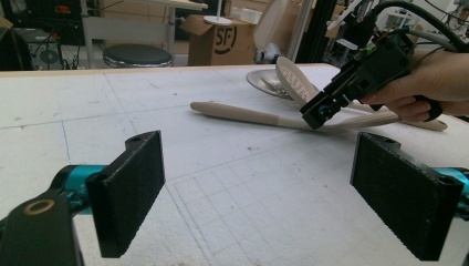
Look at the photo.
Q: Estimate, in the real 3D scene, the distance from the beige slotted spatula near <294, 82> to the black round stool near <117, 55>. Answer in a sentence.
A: A string stretched from the beige slotted spatula near <294, 82> to the black round stool near <117, 55> would measure 0.937 metres.
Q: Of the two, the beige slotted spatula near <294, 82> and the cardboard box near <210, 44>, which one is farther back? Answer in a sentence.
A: Checking the beige slotted spatula near <294, 82> against the cardboard box near <210, 44>, the farther from the camera turns out to be the cardboard box.
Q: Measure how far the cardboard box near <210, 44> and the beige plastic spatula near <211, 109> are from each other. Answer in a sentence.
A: A string stretched from the cardboard box near <210, 44> to the beige plastic spatula near <211, 109> would measure 1.621 metres.
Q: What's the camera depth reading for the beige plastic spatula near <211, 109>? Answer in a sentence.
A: Along the camera's viewing axis, the beige plastic spatula near <211, 109> is 0.316 metres out.
